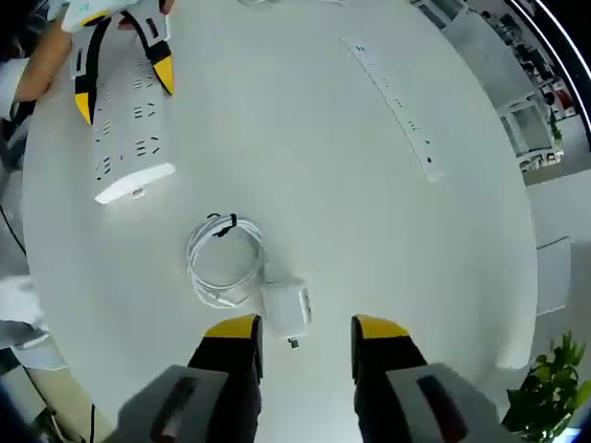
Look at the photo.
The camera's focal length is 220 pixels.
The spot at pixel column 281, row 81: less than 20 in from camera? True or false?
True.
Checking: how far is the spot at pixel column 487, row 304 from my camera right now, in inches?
11.4 in.
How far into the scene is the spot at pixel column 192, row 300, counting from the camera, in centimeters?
17.8 cm.
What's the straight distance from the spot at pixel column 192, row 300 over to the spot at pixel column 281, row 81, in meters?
0.261 m.
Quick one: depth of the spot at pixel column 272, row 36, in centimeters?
24.1 cm.
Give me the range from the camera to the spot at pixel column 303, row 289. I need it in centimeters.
17.3 cm.
